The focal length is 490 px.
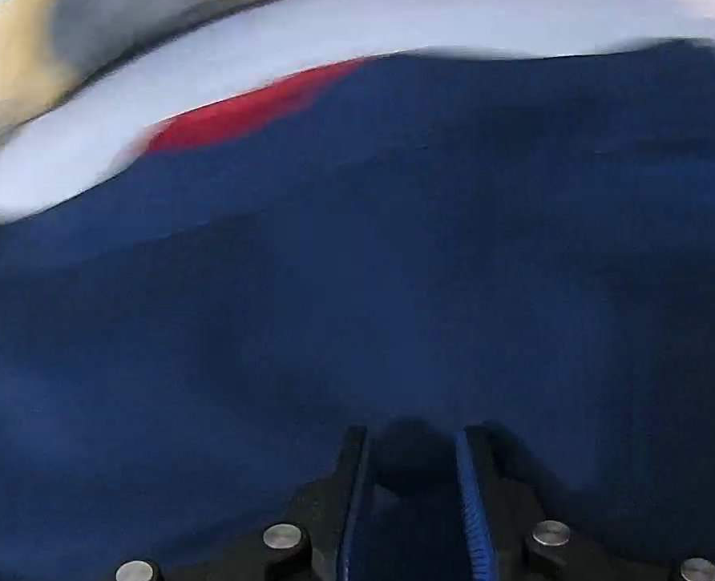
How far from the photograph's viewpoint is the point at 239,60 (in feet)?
1.009

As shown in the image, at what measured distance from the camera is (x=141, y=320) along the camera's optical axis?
0.162 metres

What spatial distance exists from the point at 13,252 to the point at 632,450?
314 mm

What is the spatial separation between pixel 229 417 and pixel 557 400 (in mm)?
86

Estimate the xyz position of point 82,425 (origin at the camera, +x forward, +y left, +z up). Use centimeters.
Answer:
(15.0, 9.7, -4.5)

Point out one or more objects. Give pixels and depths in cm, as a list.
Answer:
- garment (403, 287): 12.9 cm

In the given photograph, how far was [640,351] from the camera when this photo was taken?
0.102 metres

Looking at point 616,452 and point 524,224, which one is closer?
point 616,452

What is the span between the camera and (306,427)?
4.89 inches

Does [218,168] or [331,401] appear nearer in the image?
[331,401]

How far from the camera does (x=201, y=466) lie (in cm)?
12.9

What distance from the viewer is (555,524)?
0.075m

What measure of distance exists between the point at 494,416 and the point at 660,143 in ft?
0.317

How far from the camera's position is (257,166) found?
0.178 m

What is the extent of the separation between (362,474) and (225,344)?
0.065 m

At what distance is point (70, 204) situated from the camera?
0.245 meters

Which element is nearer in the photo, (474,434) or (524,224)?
(474,434)

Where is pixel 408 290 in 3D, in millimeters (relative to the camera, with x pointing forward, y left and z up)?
(128, -13, 0)
